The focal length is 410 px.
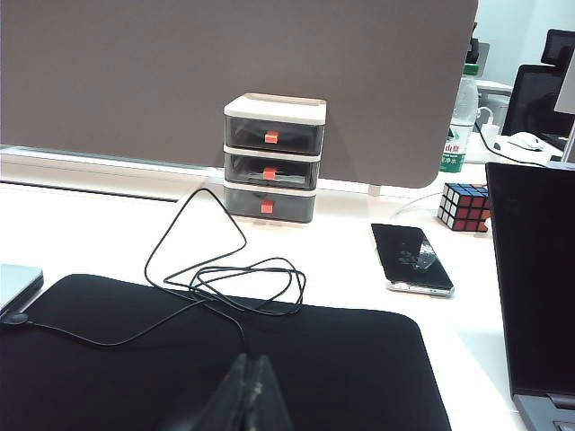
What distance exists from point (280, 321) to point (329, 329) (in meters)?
0.04

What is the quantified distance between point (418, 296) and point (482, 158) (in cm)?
67.5

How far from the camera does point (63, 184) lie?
647mm

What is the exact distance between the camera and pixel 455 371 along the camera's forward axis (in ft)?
1.14

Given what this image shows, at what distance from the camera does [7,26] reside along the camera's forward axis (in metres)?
0.66

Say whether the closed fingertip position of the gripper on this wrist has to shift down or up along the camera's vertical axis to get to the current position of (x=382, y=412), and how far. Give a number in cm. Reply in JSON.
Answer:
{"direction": "down", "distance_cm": 10.5}

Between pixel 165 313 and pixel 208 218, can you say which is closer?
pixel 165 313

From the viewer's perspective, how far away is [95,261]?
45.5 centimetres

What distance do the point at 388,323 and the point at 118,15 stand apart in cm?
60.4

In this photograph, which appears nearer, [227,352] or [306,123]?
[227,352]

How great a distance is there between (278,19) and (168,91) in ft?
0.70

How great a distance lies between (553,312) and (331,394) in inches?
7.30

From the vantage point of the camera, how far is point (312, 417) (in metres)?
0.28

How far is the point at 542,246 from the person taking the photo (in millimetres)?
329

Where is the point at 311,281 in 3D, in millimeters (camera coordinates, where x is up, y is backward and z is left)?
(-75, -454, -21)

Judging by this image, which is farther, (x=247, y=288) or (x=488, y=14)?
(x=488, y=14)

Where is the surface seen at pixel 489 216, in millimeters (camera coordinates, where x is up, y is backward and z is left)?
(-4, -599, -287)

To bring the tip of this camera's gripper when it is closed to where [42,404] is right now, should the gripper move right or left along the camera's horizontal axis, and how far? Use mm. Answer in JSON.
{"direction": "left", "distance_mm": 159}

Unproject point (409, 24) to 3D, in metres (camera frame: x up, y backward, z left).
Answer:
(0.278, -0.603, -0.171)

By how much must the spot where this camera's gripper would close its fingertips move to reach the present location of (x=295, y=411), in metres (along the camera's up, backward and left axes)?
(-0.102, -0.192, -0.011)

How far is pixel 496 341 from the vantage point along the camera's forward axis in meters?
0.39

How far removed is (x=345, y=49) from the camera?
0.62 m

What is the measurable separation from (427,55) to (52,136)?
2.144 ft

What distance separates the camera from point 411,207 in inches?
26.88

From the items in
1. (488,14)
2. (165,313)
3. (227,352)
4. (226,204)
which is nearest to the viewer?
(227,352)

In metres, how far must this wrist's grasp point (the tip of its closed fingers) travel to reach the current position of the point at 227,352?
0.26

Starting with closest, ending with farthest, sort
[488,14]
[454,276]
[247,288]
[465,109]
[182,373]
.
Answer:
[182,373] → [247,288] → [454,276] → [465,109] → [488,14]
